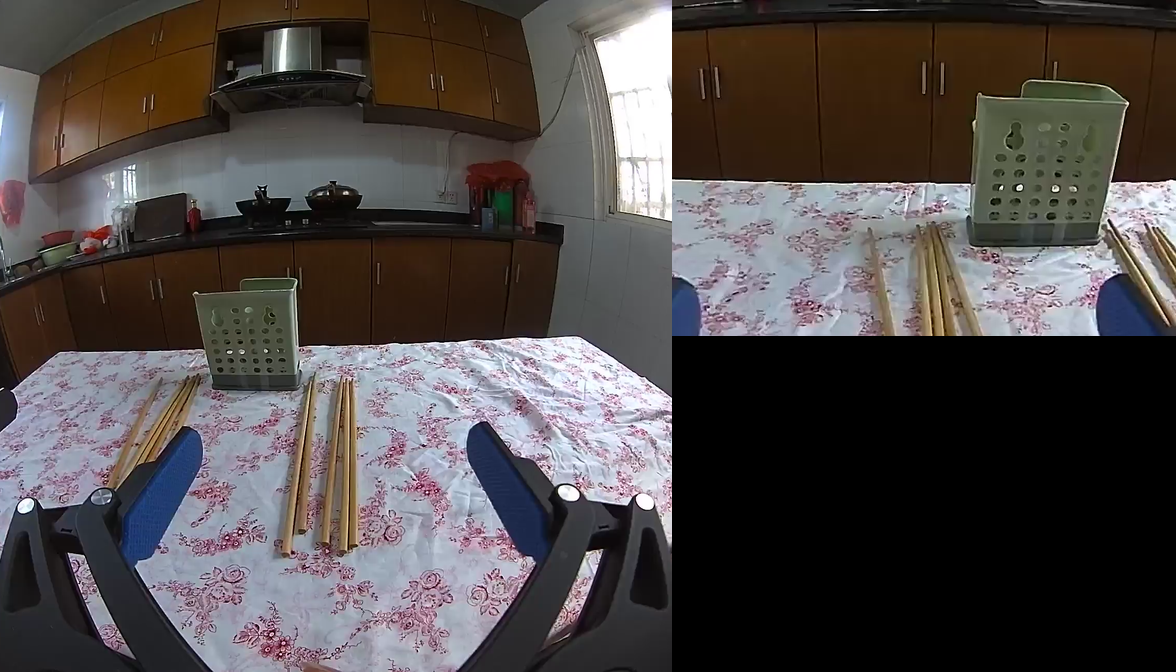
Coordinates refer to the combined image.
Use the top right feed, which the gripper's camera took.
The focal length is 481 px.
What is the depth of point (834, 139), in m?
1.63
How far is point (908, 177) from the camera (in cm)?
167.7
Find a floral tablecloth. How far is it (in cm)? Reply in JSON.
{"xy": [716, 234], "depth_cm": 44.4}
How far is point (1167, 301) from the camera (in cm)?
33.9
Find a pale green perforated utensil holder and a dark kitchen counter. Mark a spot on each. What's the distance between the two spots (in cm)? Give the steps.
Pale green perforated utensil holder: at (1044, 164), depth ≈ 40.4 cm
Dark kitchen counter: at (982, 8), depth ≈ 148.0 cm
Difference across the image ≈ 48.6 cm
Depth difference = 148.0 - 40.4 = 107.6 cm
Straight-line distance = √(difference across the image² + depth difference²) = √(48.6² + 107.6²) = 118.1 cm
